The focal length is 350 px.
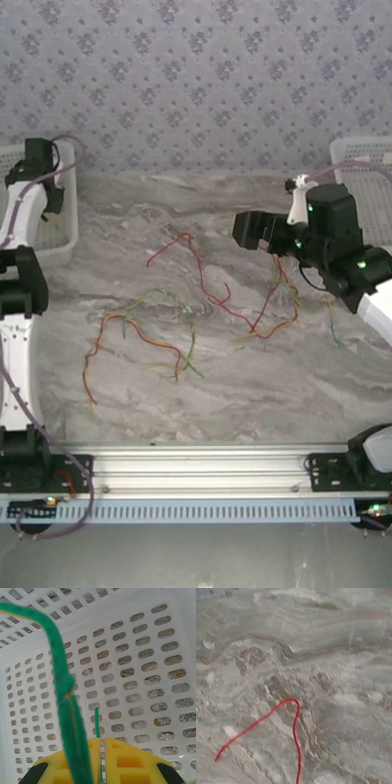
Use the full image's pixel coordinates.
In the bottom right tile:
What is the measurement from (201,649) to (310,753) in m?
0.276

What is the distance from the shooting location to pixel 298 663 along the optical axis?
485 millimetres

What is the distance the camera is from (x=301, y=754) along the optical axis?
41.3 centimetres

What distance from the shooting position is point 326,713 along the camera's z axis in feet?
1.409

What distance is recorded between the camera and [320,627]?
0.505 metres

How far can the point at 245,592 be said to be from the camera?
612mm

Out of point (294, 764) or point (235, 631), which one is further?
point (235, 631)

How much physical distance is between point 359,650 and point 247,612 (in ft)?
0.689

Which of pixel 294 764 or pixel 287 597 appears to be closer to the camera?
pixel 294 764

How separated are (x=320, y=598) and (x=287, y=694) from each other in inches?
6.38

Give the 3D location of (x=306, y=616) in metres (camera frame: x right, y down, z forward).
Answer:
(0.017, -0.100, 0.525)

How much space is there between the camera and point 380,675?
0.432 metres

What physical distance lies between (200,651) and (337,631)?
0.228 metres

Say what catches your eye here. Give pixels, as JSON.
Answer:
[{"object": "kinked red cable", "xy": [299, 760]}]

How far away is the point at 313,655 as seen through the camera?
484 mm

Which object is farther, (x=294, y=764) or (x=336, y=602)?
(x=336, y=602)

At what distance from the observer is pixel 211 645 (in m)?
0.571

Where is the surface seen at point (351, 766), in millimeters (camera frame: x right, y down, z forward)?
(61, 86, 385)
